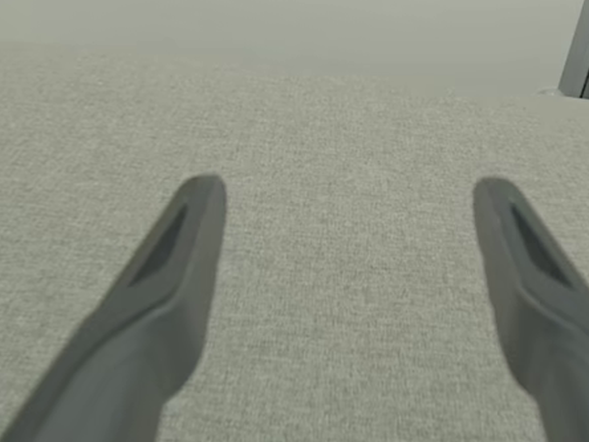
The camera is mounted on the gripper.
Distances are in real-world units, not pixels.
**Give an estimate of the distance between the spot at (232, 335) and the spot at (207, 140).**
Estimated: 139 millimeters.

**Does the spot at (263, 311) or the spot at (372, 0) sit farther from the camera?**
Farther: the spot at (372, 0)

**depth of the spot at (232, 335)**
It's roughly 240 millimeters from the lens.

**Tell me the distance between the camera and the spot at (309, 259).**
It's roughly 271 millimeters from the lens.

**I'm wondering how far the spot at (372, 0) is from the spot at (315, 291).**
Around 514 millimeters, point to point.

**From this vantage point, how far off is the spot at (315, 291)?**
About 258 millimeters.

